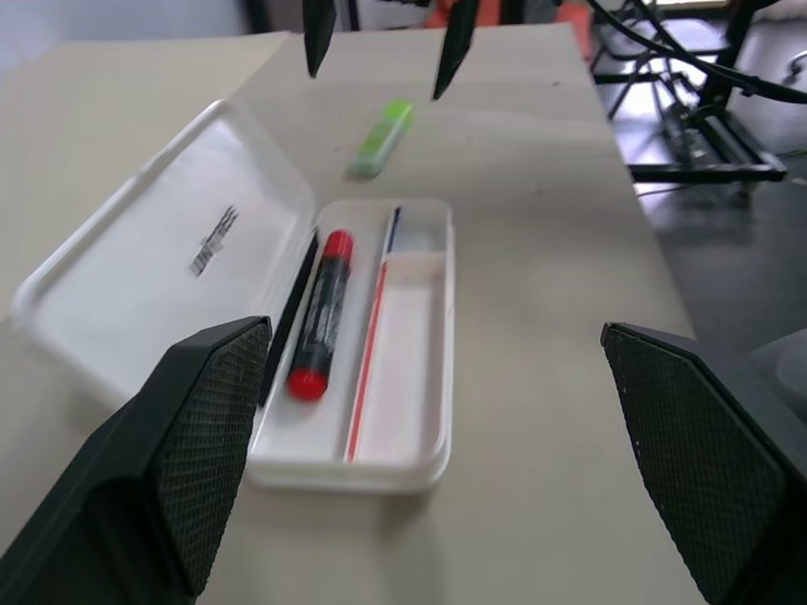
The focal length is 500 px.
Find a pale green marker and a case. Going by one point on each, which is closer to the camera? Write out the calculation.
Pale green marker: at (387, 131), depth ≈ 41.0 cm
Case: at (203, 242), depth ≈ 22.4 cm
Depths: 22.4 < 41.0
Closer: case
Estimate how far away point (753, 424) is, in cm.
6.2
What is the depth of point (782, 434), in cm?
6.0
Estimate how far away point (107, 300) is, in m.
0.178
